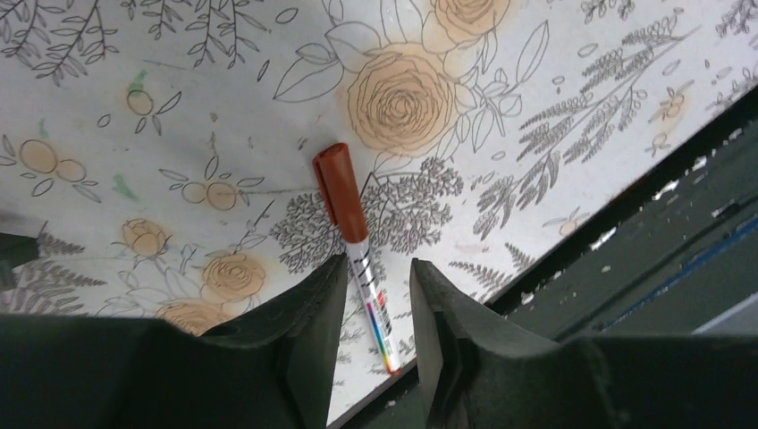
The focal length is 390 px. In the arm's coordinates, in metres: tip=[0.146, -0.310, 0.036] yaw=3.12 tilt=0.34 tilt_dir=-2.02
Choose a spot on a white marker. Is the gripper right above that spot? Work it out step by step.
White marker: pixel (365, 269)
Where the gripper would land: (369, 238)
Gap right in the picture ≈ -0.002 m
Gap up in the picture ≈ -0.018 m
Picture right, in the arm's axes = (cos(yaw), sin(yaw)) = (cos(3.12), sin(3.12)) = (-1.000, 0.022)
Picture up, in the arm's axes = (-sin(yaw), cos(yaw)) = (-0.022, -1.000)
Move = gap right × picture right + gap up × picture up = -0.002 × (-1.000, 0.022) + (-0.018) × (-0.022, -1.000) = (0.002, 0.018) m
New position = tip + move = (0.146, -0.310) + (0.002, 0.018) = (0.148, -0.292) m
Length of the move = √(0.002² + 0.018²) = 0.018 m
Lined up (within 0.02 m)? 0.018 < 0.02, so yes
